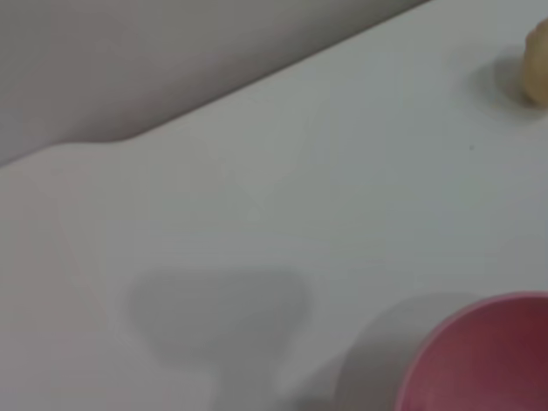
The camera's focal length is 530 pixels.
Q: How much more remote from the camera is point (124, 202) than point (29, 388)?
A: approx. 62 mm
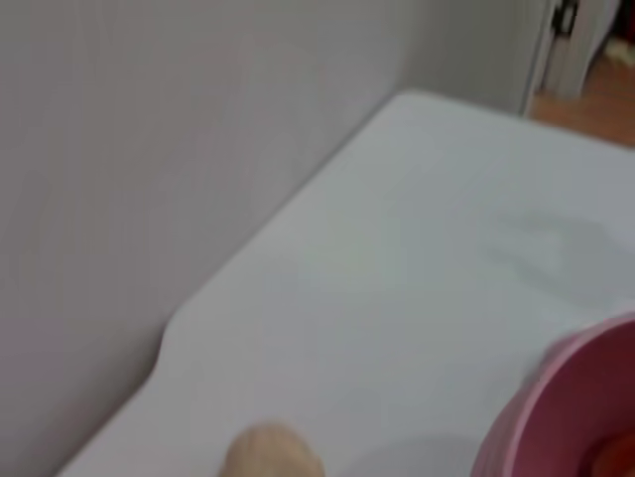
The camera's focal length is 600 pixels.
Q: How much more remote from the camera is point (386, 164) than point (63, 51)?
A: approx. 276 mm
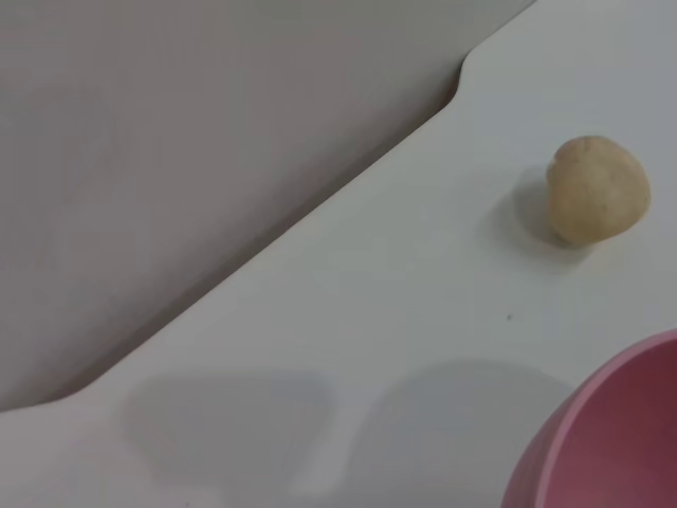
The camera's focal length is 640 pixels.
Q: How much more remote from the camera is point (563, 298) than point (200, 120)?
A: approx. 49 mm
